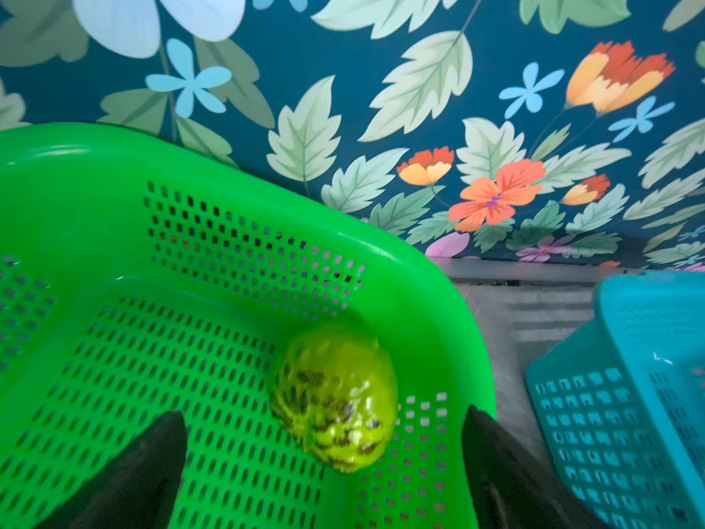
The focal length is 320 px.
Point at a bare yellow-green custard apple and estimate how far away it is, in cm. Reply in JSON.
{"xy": [334, 390], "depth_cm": 16.1}
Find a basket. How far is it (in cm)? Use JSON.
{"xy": [108, 273], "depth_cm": 21.3}
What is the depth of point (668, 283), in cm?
22.4
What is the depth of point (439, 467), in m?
0.152
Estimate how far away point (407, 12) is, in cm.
14.5
